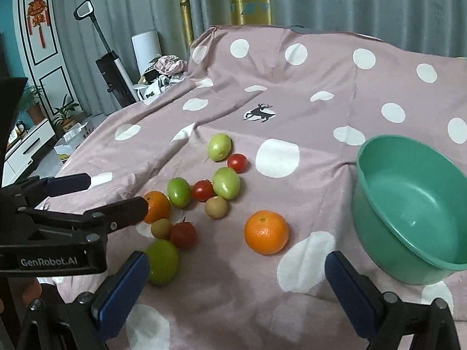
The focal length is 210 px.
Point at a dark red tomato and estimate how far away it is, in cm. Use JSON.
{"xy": [203, 191], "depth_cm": 27.1}
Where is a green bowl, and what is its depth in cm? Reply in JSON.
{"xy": [409, 215], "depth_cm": 22.1}
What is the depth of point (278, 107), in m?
0.460
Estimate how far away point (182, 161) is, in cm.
33.4
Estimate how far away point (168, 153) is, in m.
0.328
